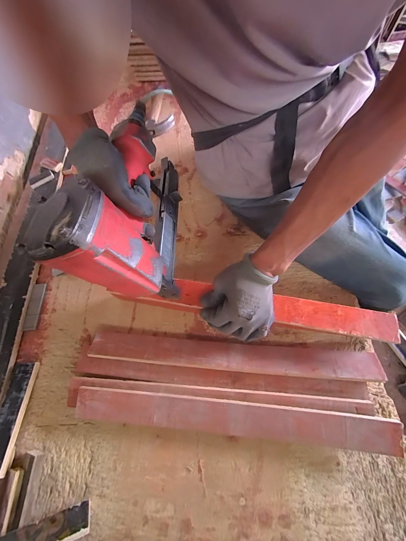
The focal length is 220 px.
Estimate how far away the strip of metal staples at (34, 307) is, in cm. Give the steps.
Edge pixels: (40, 283), (29, 331)
Real span ~ 10.4 cm
Apparent span = sqrt((40 - 29)**2 + (331 - 283)**2) = 49 px
Depth = focal length * real span / apparent span = 220 * 10.4 / 49 = 46.7 cm
